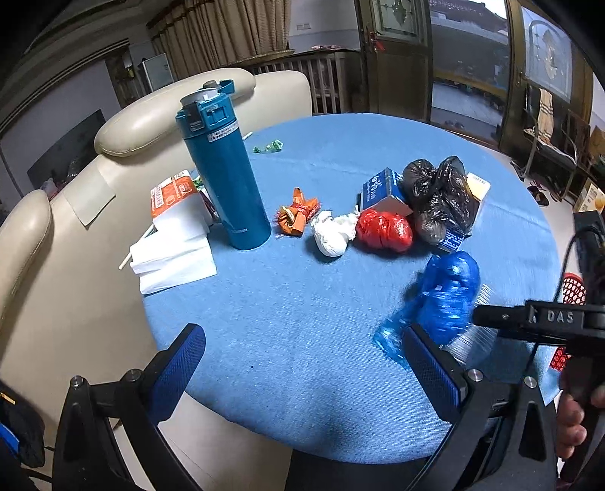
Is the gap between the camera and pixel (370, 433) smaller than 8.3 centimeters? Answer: nope
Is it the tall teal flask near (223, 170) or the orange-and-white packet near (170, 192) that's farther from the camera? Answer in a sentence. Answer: In terms of distance to the camera, between the tall teal flask near (223, 170) and the orange-and-white packet near (170, 192) the larger belongs to the orange-and-white packet.
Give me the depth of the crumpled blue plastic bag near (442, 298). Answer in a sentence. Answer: From where the picture was taken, the crumpled blue plastic bag near (442, 298) is about 18.0 centimeters away.
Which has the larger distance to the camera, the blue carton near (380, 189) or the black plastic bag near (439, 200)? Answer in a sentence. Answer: Of the blue carton near (380, 189) and the black plastic bag near (439, 200), the camera is farther from the blue carton.
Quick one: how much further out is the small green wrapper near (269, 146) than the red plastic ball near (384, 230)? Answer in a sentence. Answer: The offset in depth of the small green wrapper near (269, 146) relative to the red plastic ball near (384, 230) is 27.8 centimeters.
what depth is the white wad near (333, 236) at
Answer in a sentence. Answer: From where the picture was taken, the white wad near (333, 236) is about 28.2 centimeters away.
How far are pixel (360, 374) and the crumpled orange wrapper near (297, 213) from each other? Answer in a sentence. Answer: The Euclidean distance from pixel (360, 374) to the crumpled orange wrapper near (297, 213) measures 23.3 centimeters.
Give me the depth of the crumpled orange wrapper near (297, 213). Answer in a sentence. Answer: The camera is separated from the crumpled orange wrapper near (297, 213) by 33.7 centimeters.
